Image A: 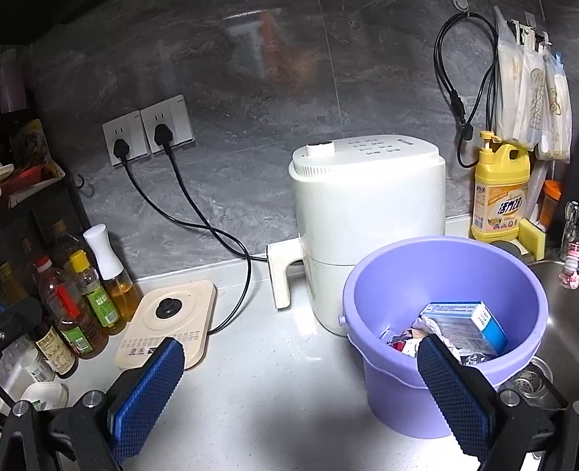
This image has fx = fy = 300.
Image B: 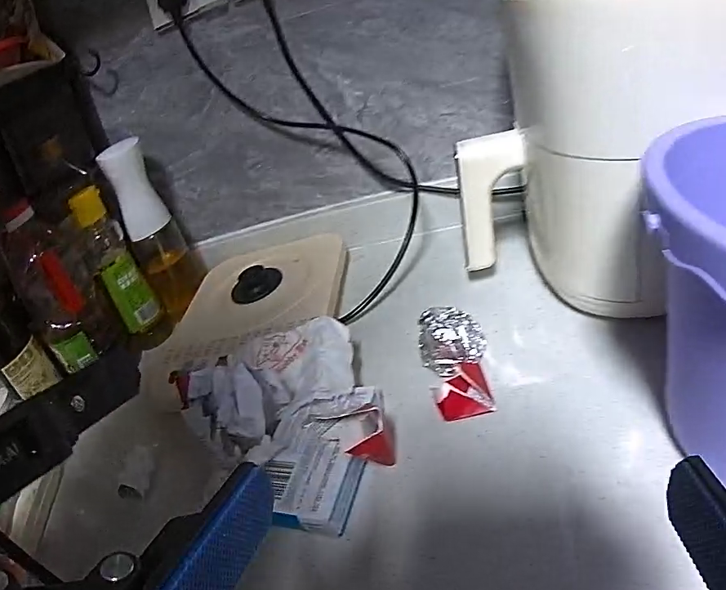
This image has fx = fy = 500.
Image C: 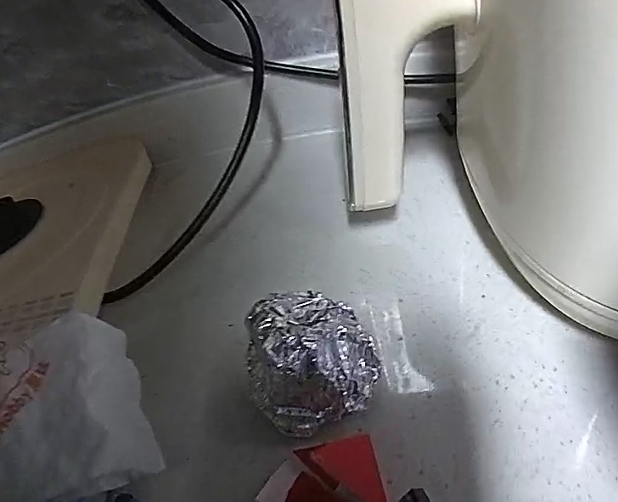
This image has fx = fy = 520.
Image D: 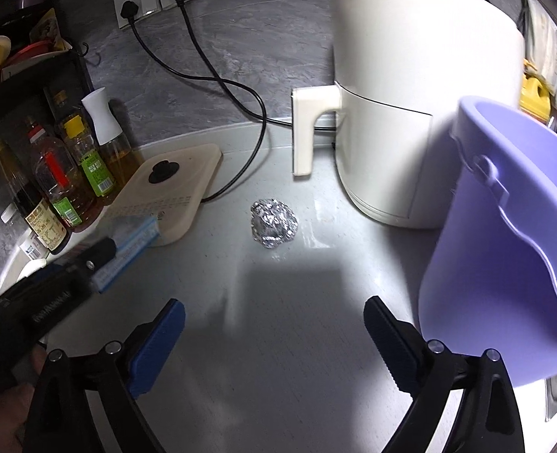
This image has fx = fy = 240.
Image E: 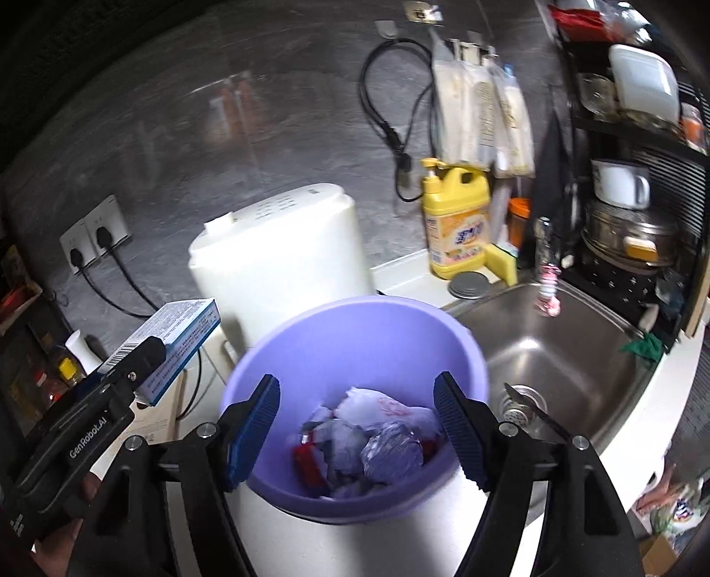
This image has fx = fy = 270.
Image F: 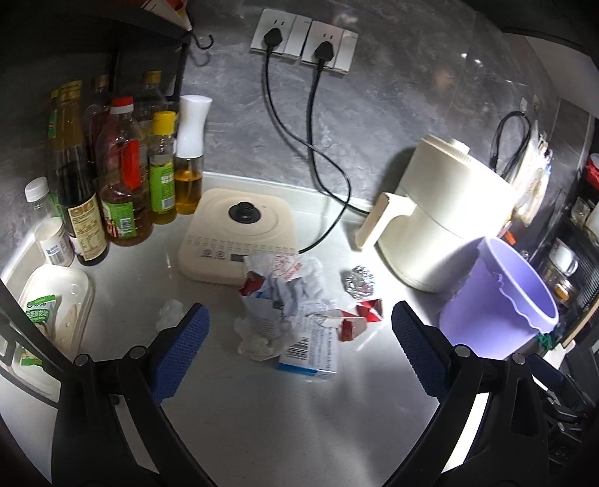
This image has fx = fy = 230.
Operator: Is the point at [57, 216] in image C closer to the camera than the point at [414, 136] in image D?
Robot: No
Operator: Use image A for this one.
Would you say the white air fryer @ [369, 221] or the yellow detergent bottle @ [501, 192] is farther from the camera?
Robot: yellow detergent bottle
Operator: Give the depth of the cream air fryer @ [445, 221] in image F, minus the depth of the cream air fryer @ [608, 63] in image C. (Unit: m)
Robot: 0.183
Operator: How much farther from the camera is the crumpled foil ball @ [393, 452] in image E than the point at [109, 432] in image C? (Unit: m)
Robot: 0.036
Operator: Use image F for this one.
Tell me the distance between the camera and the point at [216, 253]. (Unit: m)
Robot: 0.299
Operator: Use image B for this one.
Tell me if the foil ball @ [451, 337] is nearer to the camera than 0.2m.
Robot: No
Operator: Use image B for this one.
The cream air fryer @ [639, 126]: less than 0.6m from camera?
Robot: Yes
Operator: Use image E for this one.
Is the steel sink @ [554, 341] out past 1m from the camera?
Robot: No
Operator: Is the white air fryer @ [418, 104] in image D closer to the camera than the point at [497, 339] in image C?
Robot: Yes
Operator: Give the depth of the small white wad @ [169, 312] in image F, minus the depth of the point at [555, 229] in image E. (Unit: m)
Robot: -0.216
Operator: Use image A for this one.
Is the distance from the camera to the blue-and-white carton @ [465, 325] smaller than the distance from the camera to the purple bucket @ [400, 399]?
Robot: No
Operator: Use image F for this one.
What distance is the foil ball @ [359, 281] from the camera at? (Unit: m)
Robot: 0.332
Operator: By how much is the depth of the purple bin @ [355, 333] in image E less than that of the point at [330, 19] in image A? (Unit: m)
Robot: 0.144
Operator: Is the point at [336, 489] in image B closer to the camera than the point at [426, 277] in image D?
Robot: No
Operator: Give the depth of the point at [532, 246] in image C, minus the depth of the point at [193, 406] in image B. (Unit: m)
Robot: -0.118
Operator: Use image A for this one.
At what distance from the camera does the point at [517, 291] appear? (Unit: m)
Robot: 0.232
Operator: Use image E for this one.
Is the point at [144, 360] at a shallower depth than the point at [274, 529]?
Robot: Yes
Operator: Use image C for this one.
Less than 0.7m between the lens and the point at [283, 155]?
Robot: Yes
